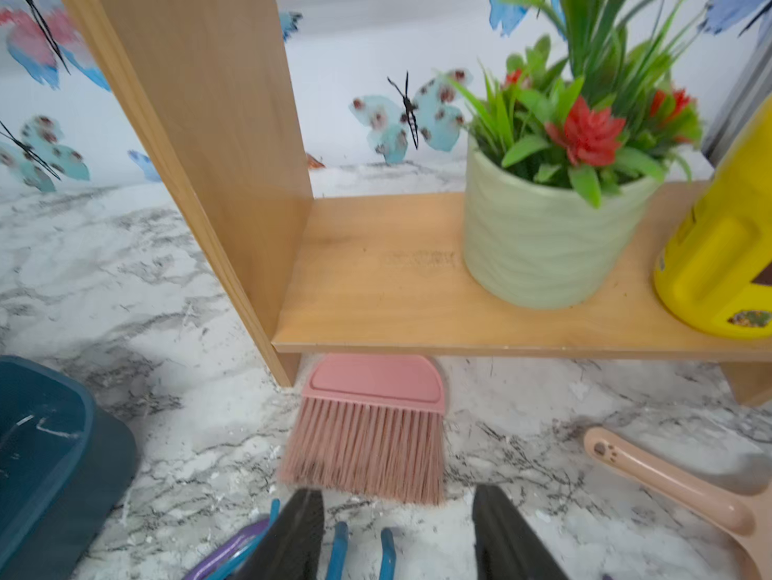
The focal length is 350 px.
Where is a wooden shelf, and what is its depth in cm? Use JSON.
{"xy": [399, 303], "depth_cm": 25.4}
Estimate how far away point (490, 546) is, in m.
0.08
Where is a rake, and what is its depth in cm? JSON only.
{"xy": [334, 558], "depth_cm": 23.0}
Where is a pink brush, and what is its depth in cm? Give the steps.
Pixel: (372, 434)
Endpoints: (298, 412), (443, 433)
Size in the image = √((443 - 298)² + (433 - 412)²) = 147 px
True size ≈ 11.8 cm
Distance = focal length × true size / size in the image = 350 × 11.8 / 147 = 28.1 cm
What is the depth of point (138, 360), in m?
0.35
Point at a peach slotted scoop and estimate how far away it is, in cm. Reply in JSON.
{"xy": [751, 520], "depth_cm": 20.6}
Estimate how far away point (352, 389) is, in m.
0.30
